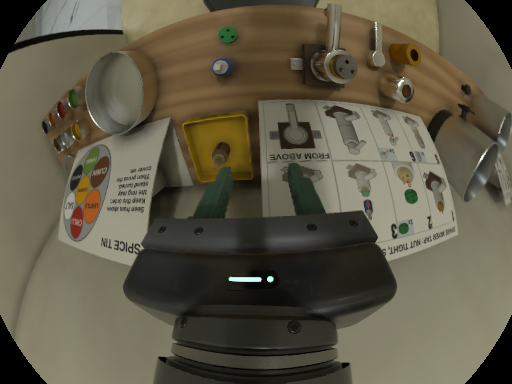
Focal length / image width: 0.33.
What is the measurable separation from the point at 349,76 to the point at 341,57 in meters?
0.029

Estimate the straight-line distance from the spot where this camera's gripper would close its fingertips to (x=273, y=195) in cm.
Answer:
7.6

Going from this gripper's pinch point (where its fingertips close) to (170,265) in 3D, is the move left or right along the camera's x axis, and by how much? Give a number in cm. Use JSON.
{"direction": "left", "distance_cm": 3.7}

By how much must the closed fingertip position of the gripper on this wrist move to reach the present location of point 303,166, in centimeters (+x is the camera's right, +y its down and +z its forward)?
(6.6, -2.0, 7.9)

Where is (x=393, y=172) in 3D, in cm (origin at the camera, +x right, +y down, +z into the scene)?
(23.6, -3.3, 22.6)

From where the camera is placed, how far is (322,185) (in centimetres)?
23.1

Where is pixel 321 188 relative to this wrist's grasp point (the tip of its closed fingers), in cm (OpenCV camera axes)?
(8.9, 1.3, 6.6)

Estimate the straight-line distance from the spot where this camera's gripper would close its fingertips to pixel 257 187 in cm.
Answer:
25.6

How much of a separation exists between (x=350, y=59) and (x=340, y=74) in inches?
1.13

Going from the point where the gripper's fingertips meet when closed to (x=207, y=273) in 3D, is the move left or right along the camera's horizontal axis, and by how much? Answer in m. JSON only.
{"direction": "left", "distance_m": 0.021}

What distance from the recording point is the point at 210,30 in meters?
0.202

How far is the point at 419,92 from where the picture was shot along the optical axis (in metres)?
0.228

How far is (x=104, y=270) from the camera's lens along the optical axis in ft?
0.813

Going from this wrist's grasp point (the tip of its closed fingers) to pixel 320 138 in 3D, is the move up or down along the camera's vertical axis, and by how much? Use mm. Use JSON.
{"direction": "up", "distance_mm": 70}

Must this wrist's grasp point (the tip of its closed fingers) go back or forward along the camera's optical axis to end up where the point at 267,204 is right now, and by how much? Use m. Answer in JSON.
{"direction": "forward", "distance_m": 0.066}

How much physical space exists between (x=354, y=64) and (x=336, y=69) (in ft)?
0.099

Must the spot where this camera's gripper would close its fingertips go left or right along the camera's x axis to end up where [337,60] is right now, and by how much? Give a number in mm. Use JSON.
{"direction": "right", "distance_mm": 103}

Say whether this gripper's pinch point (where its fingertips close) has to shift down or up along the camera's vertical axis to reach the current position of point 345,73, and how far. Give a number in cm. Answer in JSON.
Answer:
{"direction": "up", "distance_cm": 14.3}

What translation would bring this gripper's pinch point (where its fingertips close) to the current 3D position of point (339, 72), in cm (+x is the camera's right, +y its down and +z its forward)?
(10.8, -14.2, 0.8)

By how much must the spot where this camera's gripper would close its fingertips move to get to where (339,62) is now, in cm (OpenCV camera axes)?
(10.6, -15.3, -0.2)
